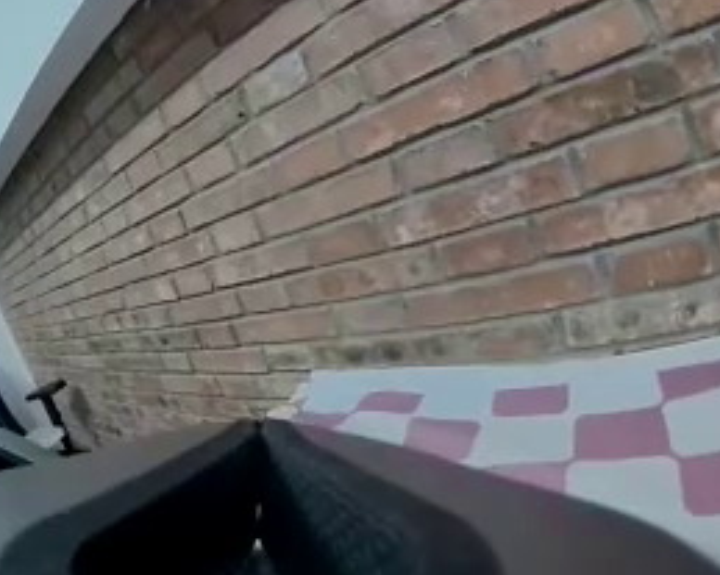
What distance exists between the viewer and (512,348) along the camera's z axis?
53.0cm

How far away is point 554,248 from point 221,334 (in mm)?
598

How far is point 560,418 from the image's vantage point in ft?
1.387

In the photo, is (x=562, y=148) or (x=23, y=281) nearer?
(x=562, y=148)

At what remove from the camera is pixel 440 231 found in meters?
0.506

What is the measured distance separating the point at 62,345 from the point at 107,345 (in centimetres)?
41.2

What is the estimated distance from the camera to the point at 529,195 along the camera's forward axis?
0.444 meters

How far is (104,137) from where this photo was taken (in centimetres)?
72.0

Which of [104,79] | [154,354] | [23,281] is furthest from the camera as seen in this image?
[23,281]

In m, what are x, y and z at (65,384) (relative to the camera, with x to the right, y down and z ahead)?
(-1.082, 0.406, 1.343)

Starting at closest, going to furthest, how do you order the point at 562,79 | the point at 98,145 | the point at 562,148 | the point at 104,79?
the point at 562,79 → the point at 562,148 → the point at 104,79 → the point at 98,145

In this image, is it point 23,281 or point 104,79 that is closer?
point 104,79

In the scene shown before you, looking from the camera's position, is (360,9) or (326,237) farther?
(326,237)

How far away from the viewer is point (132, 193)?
74.7cm

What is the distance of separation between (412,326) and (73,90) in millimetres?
836

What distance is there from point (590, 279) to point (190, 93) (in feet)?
1.996

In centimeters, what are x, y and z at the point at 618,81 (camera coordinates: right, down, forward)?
(25.8, -18.6, 35.9)

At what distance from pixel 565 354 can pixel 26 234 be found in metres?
1.487

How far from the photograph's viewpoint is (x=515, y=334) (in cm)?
52.0

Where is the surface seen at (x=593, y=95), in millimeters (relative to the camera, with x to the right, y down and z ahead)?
(236, -178, 374)

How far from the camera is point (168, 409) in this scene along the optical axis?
104.5cm

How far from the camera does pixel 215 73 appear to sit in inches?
21.30

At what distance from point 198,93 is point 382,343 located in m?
0.471
